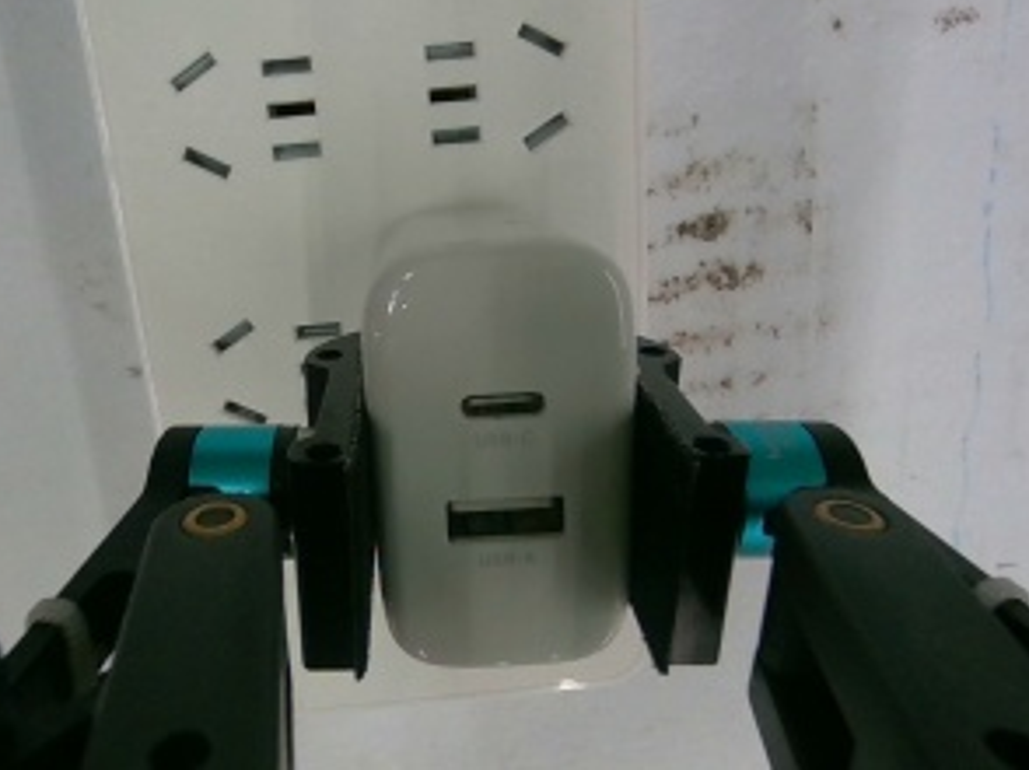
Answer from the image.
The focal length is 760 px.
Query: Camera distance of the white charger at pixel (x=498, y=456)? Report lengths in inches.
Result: 3.3
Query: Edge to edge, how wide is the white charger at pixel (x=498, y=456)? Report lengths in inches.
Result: 1.1
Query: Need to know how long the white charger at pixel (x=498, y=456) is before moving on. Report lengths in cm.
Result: 4.9
